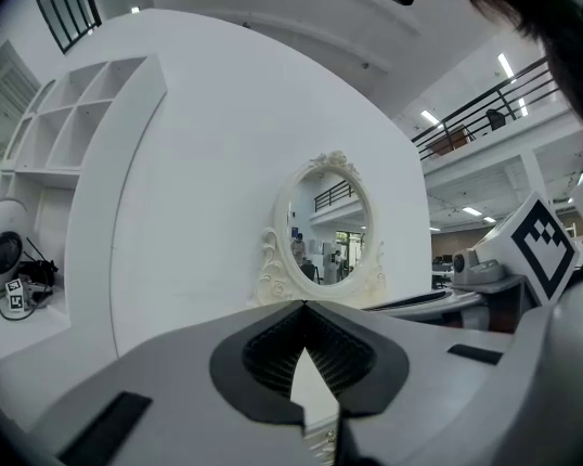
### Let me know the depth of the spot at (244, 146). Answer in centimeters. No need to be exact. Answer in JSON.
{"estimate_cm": 68}

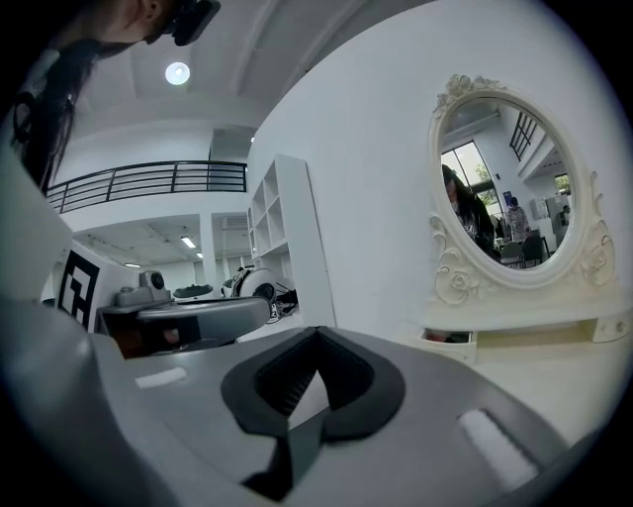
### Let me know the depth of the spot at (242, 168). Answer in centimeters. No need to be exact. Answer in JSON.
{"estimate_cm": 298}

